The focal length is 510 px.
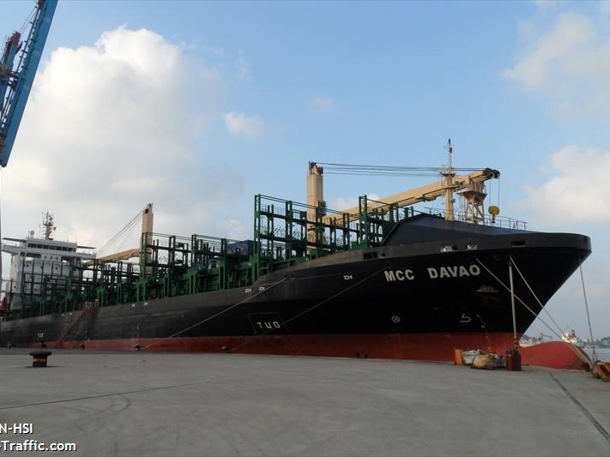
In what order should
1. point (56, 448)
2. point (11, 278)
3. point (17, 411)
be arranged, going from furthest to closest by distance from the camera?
point (11, 278)
point (17, 411)
point (56, 448)

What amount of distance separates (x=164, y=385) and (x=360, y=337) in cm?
1261

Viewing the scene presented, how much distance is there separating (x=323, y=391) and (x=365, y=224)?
54.4 feet

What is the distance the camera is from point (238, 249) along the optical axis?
34971mm

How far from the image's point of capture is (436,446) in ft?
17.3

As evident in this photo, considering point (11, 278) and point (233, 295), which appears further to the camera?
point (11, 278)

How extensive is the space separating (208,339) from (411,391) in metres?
19.0

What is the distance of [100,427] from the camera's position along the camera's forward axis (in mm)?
5760

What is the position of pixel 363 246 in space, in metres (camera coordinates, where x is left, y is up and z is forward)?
(-2.91, -0.91, 25.46)

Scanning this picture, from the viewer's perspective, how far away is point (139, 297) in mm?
36191

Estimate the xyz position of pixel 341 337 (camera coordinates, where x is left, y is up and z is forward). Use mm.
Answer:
(-1572, -4659, 21710)

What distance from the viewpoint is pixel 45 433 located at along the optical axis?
542 cm

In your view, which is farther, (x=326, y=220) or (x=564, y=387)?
(x=326, y=220)

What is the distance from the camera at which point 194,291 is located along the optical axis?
102 feet

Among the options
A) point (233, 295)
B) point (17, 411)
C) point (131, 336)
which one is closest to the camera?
point (17, 411)

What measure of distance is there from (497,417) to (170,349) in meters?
24.7

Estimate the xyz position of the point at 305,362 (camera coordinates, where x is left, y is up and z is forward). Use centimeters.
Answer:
(-3, -455, 1725)

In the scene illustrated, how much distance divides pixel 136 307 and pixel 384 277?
64.2 feet

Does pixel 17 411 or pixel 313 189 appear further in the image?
pixel 313 189

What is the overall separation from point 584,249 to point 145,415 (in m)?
17.9

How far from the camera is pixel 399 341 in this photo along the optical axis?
2049 centimetres

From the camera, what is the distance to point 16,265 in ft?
196

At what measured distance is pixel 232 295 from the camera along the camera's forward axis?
2516 cm
